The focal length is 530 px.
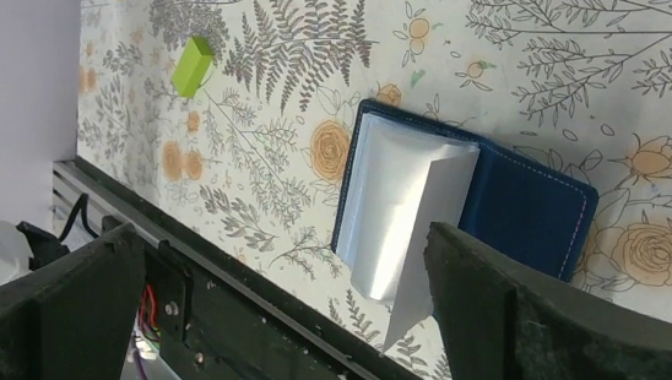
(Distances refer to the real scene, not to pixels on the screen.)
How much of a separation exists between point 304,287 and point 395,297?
0.115m

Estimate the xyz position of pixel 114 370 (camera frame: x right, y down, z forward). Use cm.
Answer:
(-5.1, 4.2, 12.0)

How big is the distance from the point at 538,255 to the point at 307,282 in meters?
0.175

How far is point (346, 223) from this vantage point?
332 millimetres

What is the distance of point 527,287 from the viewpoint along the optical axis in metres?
0.098

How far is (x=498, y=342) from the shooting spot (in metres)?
0.101

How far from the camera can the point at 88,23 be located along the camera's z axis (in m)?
0.619

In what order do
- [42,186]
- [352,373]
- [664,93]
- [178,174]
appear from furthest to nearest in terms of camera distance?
[42,186] > [178,174] > [352,373] > [664,93]

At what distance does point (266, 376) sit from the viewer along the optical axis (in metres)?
0.423

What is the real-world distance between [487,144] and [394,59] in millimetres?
78

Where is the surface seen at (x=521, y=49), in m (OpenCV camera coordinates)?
(0.088, -0.067, 0.258)

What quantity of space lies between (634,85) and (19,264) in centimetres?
44.3

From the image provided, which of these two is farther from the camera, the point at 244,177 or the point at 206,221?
the point at 206,221

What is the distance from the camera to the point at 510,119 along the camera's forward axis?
265 millimetres

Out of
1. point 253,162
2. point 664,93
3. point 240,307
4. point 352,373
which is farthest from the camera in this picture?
point 240,307

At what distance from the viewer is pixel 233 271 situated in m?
0.451

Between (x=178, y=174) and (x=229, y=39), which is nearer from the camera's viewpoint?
(x=229, y=39)

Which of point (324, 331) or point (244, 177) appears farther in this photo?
point (244, 177)

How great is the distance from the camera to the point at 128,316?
0.129 metres

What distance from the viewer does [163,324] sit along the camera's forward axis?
0.528m

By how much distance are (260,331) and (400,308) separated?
0.177 m

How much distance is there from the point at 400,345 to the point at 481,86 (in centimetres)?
15.9

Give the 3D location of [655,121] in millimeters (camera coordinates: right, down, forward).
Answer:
(128, -28, 224)
